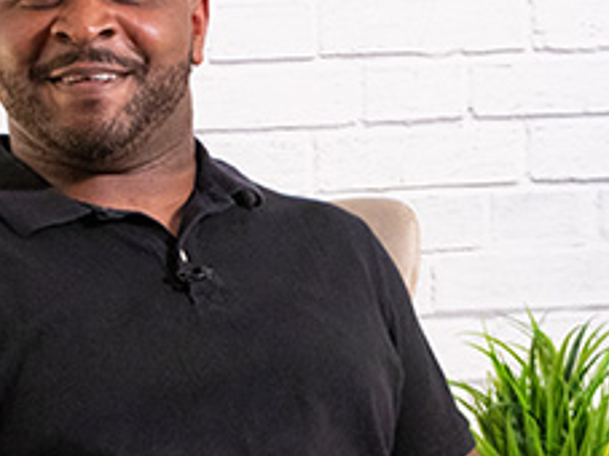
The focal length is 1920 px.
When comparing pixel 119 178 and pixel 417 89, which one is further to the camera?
pixel 417 89

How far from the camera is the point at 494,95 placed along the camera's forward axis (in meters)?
2.54

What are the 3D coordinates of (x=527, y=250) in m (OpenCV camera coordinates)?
(0.30, 0.03, 2.56)

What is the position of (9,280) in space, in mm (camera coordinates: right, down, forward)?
(-260, 46, 1687)

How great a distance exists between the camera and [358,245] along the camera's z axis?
194 centimetres

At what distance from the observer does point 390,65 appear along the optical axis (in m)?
2.50

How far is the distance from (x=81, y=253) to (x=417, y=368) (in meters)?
0.40

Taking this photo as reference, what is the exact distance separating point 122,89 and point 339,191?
0.70 m

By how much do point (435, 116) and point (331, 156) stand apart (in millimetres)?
151

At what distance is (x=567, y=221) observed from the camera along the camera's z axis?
258 centimetres

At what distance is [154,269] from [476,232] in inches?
34.6

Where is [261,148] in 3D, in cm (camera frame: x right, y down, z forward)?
(-6, -10, 247)

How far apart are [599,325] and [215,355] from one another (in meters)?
1.01

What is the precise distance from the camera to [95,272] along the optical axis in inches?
67.8

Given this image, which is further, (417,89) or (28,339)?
(417,89)

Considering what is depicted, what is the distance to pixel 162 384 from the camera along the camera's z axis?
167 centimetres

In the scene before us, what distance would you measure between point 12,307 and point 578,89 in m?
1.12

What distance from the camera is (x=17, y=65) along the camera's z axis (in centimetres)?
183

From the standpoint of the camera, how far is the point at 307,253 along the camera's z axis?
1876 mm

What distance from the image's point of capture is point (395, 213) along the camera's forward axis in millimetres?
2150

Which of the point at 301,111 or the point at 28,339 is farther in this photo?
the point at 301,111
